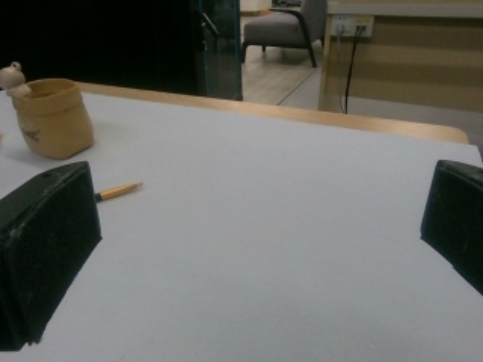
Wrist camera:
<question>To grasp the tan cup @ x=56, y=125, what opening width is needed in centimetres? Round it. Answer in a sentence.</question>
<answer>In reality, the tan cup @ x=56, y=125 is 7 cm wide.</answer>
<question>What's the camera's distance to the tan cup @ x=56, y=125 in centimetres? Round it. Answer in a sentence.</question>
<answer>The tan cup @ x=56, y=125 is at a depth of 37 cm.</answer>
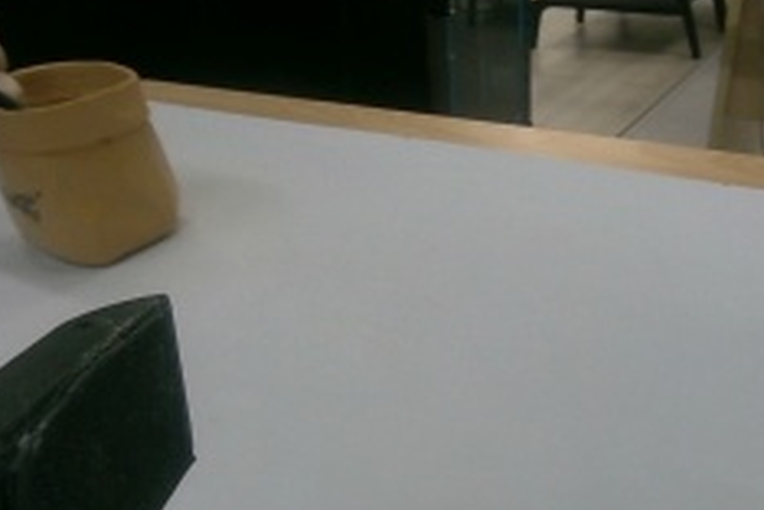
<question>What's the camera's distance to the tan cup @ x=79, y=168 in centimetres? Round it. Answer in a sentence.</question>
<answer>The tan cup @ x=79, y=168 is at a depth of 31 cm.</answer>
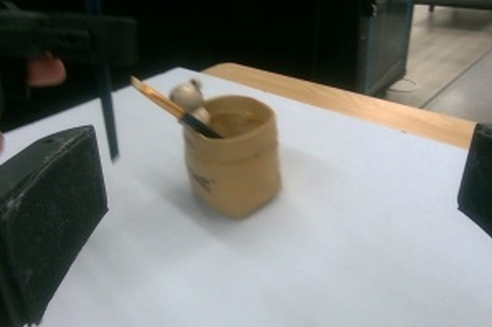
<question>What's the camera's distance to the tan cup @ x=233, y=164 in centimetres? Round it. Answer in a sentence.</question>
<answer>The tan cup @ x=233, y=164 is at a depth of 26 cm.</answer>
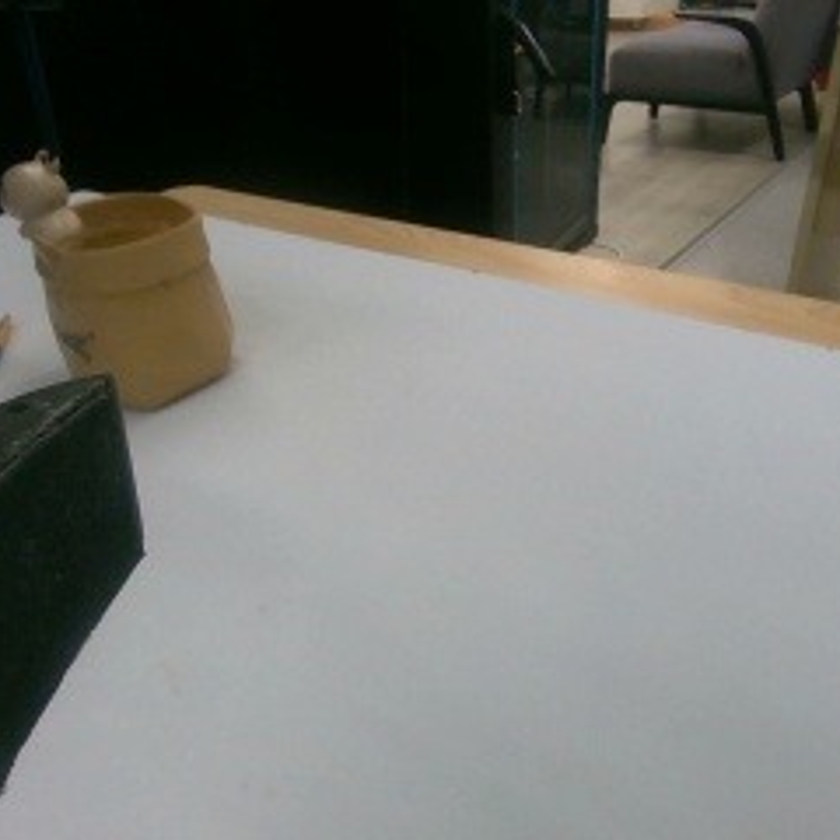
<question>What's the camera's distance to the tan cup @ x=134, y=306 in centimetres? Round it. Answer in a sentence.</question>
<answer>The tan cup @ x=134, y=306 is at a depth of 32 cm.</answer>
